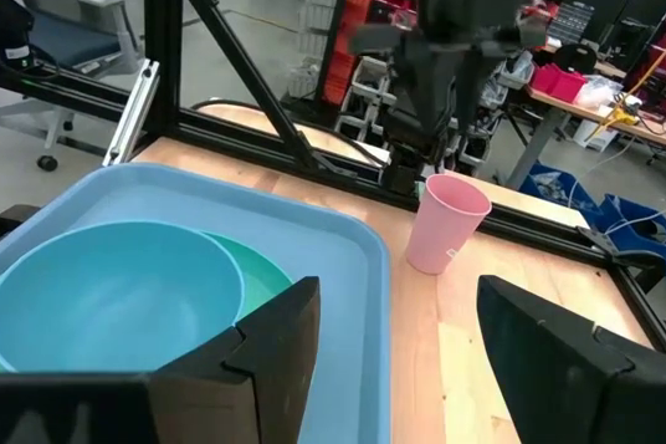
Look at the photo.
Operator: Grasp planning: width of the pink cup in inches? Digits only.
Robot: 2.7
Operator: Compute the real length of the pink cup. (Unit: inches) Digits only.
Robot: 4.8
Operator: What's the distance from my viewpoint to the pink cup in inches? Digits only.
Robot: 17.8
